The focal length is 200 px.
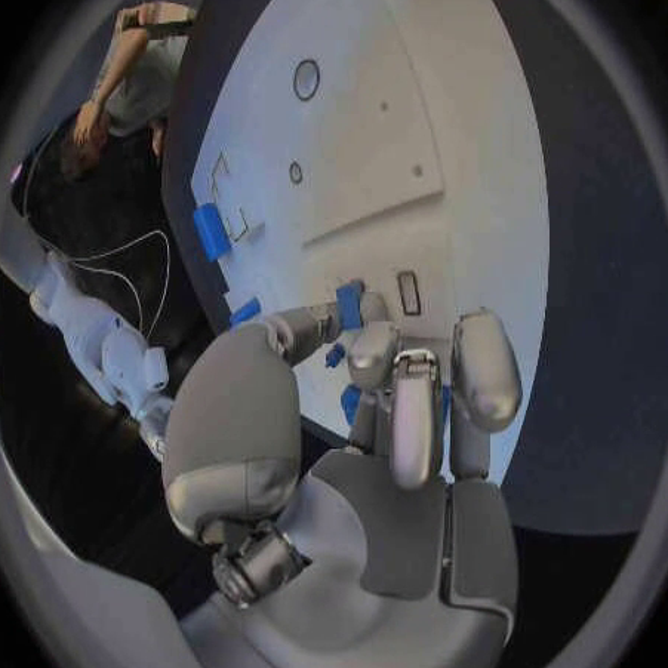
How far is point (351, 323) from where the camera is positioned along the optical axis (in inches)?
5.05

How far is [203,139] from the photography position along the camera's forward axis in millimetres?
182

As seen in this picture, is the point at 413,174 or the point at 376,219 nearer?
the point at 413,174

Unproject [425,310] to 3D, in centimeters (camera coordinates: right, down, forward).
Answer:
(5.4, -1.1, 11.1)

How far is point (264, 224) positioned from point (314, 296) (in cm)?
7.8

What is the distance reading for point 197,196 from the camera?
0.244 meters

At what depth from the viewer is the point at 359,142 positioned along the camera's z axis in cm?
8.8

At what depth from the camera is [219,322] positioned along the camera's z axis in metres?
0.457

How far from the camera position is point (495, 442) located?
123 millimetres

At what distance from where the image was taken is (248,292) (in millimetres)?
254

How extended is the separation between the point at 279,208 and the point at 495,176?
0.150 metres

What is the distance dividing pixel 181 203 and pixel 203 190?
6.72 inches

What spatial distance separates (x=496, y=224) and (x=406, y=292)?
0.059 metres

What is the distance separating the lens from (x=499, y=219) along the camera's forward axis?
0.070m

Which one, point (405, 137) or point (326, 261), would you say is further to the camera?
point (326, 261)

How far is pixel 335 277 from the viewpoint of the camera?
14.6 cm

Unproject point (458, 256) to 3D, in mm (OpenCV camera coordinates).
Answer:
(66, -33, 91)

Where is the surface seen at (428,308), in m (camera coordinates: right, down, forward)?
(0.056, -0.012, 0.109)

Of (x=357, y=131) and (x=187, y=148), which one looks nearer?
(x=357, y=131)

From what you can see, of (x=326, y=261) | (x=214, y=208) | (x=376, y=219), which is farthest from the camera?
(x=214, y=208)

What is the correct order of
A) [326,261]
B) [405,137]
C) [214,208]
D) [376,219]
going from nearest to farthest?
[405,137] → [376,219] → [326,261] → [214,208]

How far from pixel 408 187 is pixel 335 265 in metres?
0.069
